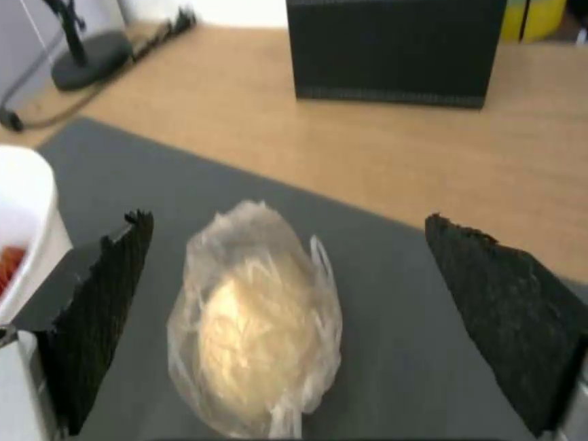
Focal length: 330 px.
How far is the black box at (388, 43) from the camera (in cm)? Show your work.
Physical span ≈ 19.8 cm
Opposite edges: (290, 43), (496, 43)
Span in the image = 496 − 290 = 206 px
Distance from the camera = focal length × physical span / span in the image = 330 × 19.8 / 206 = 31.7 cm
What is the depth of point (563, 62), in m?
0.341
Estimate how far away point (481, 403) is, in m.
0.183
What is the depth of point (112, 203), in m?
0.366
